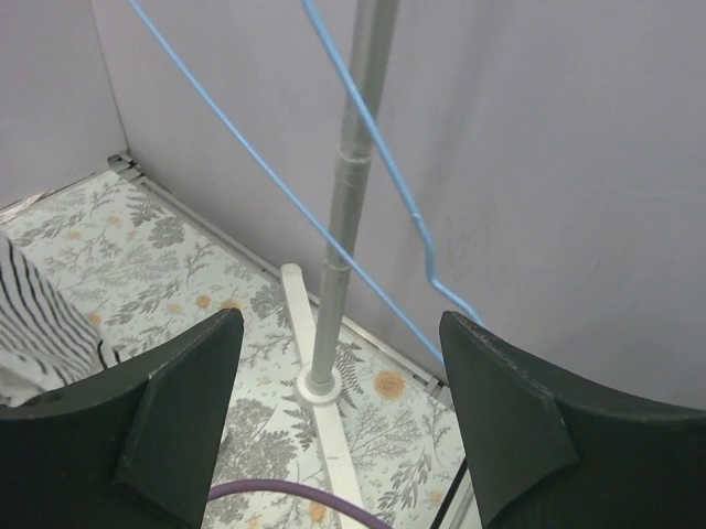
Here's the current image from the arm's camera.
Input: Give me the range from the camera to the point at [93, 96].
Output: 66.8 cm
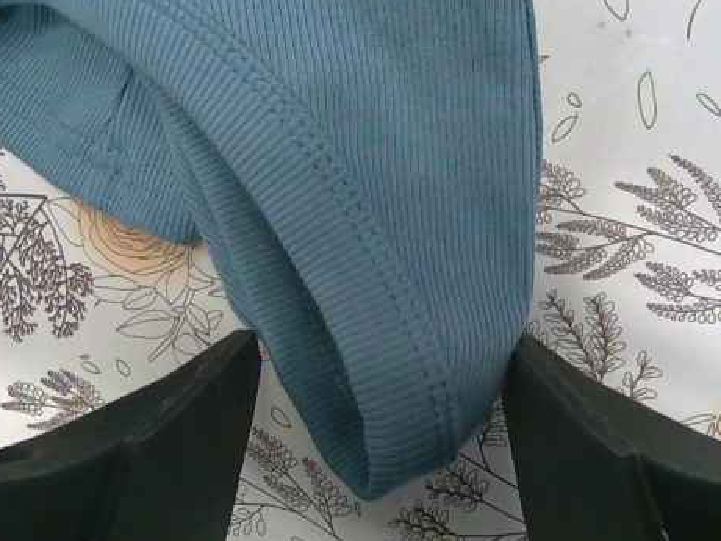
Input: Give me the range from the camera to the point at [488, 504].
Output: 15.8 cm
